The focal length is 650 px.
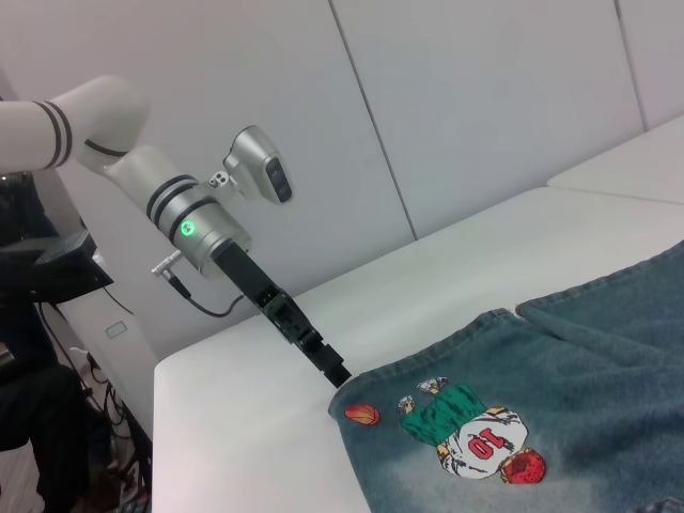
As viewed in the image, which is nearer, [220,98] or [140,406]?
[220,98]

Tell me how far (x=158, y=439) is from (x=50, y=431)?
83.8 centimetres

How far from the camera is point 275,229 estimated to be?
34.26 inches

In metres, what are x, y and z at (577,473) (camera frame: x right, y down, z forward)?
(0.135, 0.128, 0.386)

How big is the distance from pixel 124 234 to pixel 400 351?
0.399 metres

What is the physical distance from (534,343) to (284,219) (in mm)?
432

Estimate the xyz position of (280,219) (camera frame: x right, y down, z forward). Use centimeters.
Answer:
(-9.2, -5.2, 86.9)

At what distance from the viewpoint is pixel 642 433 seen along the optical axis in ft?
1.281

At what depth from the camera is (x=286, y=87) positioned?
824 millimetres

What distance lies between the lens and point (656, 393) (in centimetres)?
41.0

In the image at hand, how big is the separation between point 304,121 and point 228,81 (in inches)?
4.19

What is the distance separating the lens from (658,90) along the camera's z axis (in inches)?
38.05

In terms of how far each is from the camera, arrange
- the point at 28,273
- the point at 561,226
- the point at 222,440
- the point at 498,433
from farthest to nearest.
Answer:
the point at 28,273 → the point at 561,226 → the point at 222,440 → the point at 498,433

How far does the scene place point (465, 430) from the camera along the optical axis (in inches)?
18.37

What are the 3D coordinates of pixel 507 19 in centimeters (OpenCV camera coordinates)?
(21.2, -32.1, 87.7)

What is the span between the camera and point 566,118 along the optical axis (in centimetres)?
94.0

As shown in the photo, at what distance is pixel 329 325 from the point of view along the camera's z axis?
29.73 inches

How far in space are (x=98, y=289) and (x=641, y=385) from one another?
1120 millimetres

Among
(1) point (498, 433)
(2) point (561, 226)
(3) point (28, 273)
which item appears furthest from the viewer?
(3) point (28, 273)

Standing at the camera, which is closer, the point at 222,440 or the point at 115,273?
the point at 222,440

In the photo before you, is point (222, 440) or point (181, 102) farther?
point (181, 102)

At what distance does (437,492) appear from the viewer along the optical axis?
1.367 ft

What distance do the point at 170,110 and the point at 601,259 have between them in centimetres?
52.3
